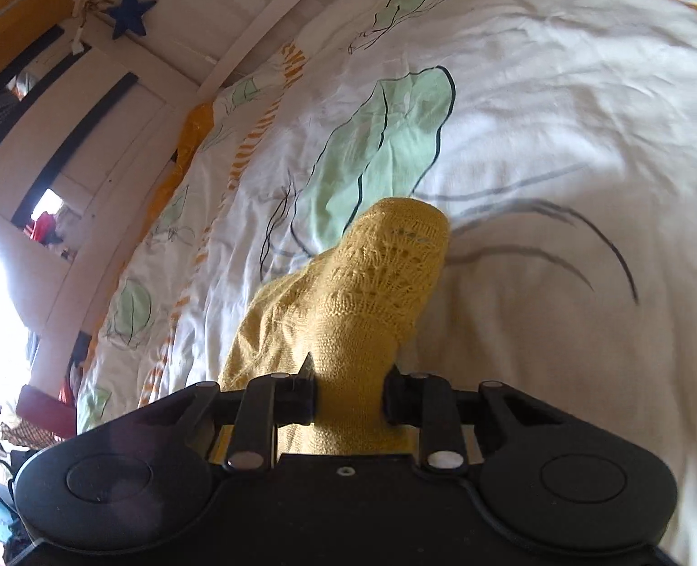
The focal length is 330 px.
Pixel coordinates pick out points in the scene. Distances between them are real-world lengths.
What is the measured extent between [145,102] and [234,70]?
374mm

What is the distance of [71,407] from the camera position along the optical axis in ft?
2.26

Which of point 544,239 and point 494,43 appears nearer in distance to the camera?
point 544,239

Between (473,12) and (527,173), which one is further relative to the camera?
(473,12)

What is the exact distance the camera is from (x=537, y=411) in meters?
0.07

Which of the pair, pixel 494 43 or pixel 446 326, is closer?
pixel 446 326

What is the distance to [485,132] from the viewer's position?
0.21m

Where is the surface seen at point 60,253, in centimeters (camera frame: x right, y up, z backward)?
(-89.8, 9.1, -76.6)

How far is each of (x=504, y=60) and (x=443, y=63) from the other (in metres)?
0.09

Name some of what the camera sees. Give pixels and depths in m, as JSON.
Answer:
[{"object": "garment", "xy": [375, 295], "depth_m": 0.129}]

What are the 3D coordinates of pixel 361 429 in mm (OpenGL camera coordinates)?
(4, -47, -100)

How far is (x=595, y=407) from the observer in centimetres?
9.9

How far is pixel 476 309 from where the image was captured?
167 mm

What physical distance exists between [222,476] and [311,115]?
612 millimetres

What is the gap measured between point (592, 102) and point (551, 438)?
212 mm

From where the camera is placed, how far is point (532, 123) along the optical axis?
0.598 feet

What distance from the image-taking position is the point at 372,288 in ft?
0.43

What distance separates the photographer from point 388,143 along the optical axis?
303 mm
